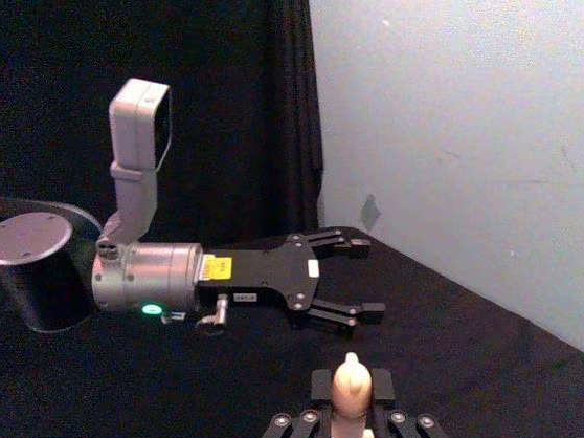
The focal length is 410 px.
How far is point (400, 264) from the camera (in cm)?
67.8
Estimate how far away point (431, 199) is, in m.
0.63
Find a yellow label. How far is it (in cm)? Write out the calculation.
Pixel: (216, 267)
Edge pixels: (202, 267), (231, 267)
Span in pixels = 231 - 202 = 29 px
True span: about 2.3 cm
Depth = focal length * true span / span in pixels = 410 * 2.3 / 29 = 32.5 cm
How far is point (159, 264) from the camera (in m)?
0.31
